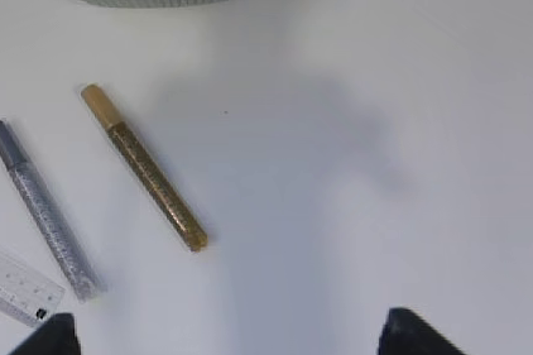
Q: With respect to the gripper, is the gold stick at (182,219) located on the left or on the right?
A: Left, no doubt.
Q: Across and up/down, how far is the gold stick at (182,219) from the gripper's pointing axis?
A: It's 2.3 centimeters left and 10.2 centimeters down.
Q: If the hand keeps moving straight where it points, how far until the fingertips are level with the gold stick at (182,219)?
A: 25.3 centimeters more.
